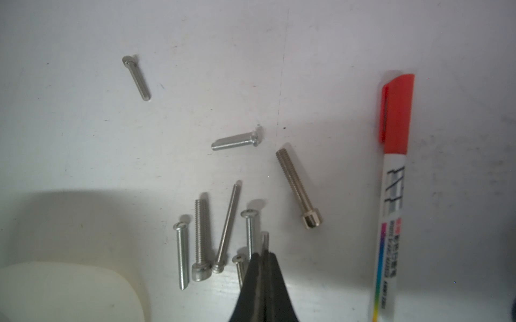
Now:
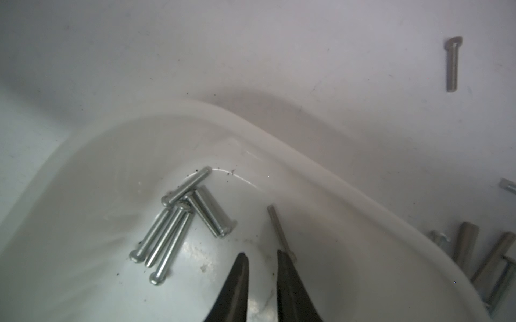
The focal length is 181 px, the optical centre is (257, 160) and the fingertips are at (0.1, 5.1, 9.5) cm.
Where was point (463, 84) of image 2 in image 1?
[155, 83]
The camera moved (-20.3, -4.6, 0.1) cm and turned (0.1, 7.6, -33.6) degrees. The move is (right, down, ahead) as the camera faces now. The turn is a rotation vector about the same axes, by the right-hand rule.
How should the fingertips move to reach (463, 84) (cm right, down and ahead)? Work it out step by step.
Same point in image 1: (155, 83)
Lens distortion: small
Without the rotation = (155, 83) rotated by (-0.1, -7.6, 33.6) degrees = (188, 25)
Parallax in x = 188 − 463 = -275 px
Pixels from centre = 188 − 257 = -69 px
Depth = (focal length × move right − pixels from centre × move ahead) ÷ parallax = (181 × (-20.3) − (-69) × 0.1) ÷ (-275) = (-3674.3 − (-6.9)) ÷ (-275) = -3667.4 ÷ (-275) = 13.3 cm
Right of the camera ≈ 15.2 cm
Down from the camera ≈ -5.3 cm
Offset = (right, down, depth) − fingertips = (15.2, -5.3, 13.3) − (0.1, 5.1, 9.5) = (15.1, -10.4, 3.8) cm
Between the fingers? no
